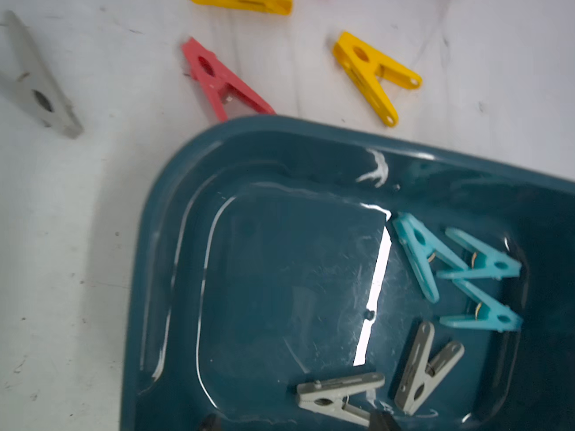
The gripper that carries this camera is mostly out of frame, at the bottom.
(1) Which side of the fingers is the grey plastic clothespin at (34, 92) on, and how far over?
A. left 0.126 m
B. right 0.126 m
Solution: A
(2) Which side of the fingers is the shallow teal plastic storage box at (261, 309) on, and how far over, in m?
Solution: Left 0.015 m
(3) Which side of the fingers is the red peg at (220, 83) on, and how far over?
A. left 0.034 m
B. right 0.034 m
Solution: A
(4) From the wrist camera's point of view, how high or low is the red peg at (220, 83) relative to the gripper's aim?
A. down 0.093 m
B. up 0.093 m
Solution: B
